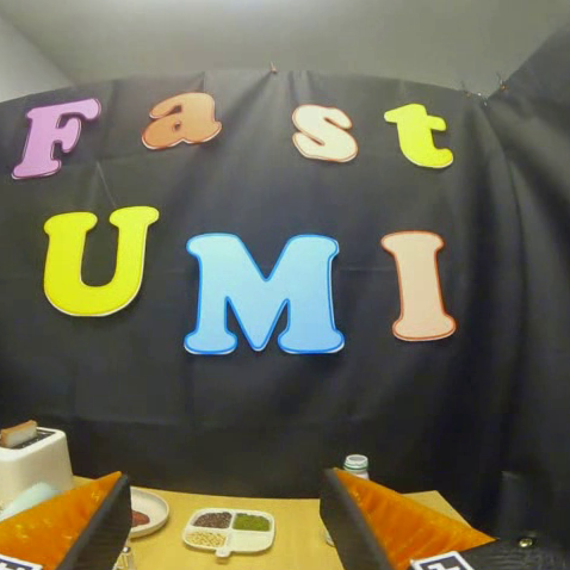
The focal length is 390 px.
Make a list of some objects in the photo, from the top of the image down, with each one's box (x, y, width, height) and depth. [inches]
- yellow letter U: [44, 206, 115, 111]; 35.0 in
- blue letter M: [185, 234, 158, 121]; 33.8 in
- white divided tray: [181, 508, 94, 50]; 22.9 in

